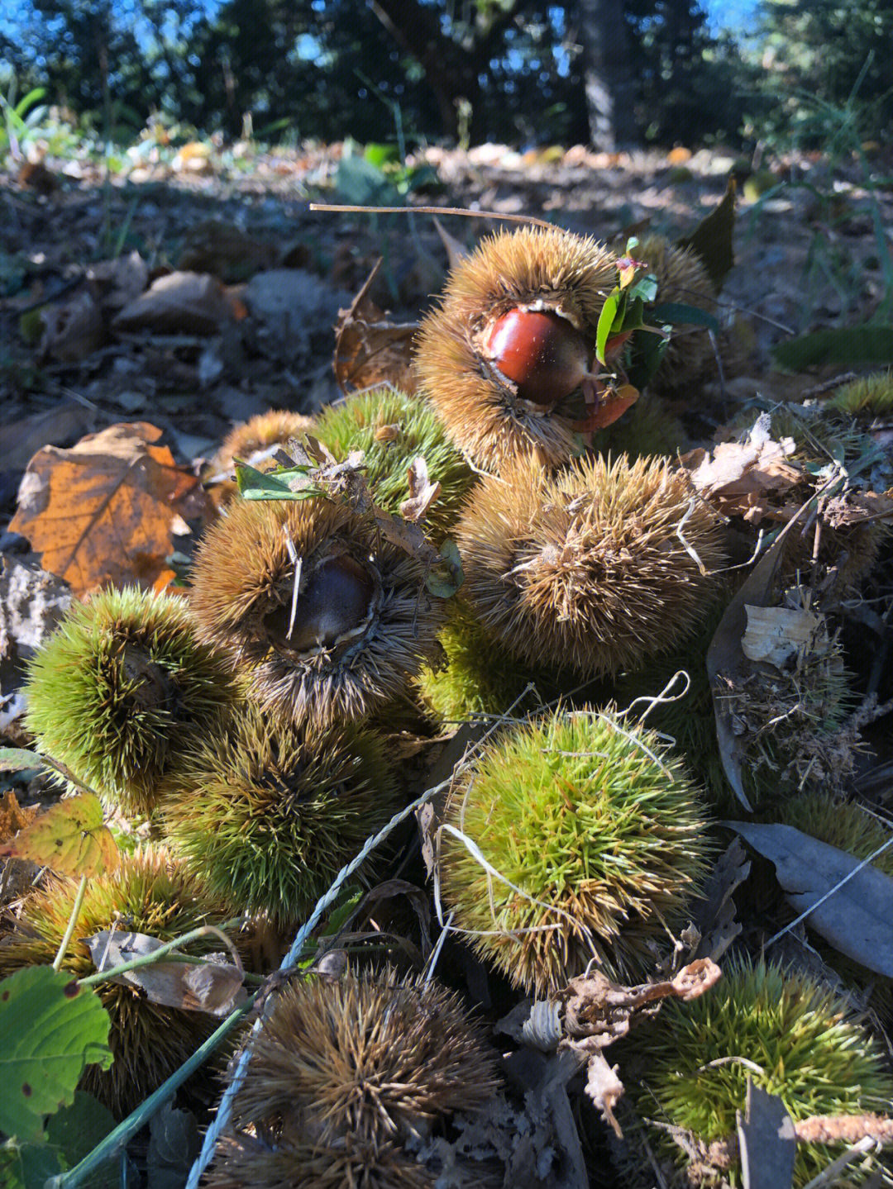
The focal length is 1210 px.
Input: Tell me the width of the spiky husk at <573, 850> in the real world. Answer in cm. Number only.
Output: 5.9
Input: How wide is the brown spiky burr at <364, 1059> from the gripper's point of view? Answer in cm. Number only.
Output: 4.9
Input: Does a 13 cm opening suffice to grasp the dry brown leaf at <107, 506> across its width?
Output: yes
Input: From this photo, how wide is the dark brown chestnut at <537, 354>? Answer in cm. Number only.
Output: 2.9
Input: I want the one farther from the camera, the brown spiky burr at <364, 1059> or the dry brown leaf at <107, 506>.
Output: dry brown leaf
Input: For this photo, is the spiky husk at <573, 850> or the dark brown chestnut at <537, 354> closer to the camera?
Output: spiky husk
